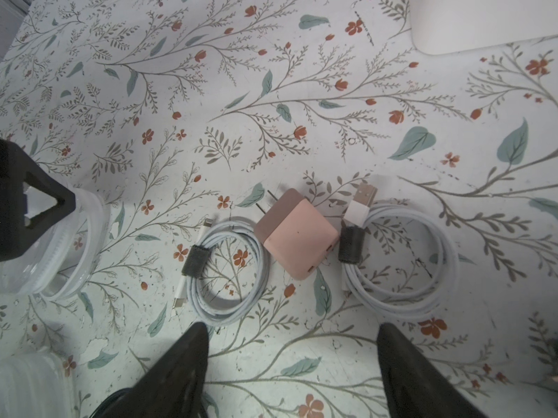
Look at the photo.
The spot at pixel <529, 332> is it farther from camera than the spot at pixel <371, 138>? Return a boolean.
false

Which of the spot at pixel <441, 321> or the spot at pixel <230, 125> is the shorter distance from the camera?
the spot at pixel <441, 321>

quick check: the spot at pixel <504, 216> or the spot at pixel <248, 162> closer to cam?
the spot at pixel <504, 216>

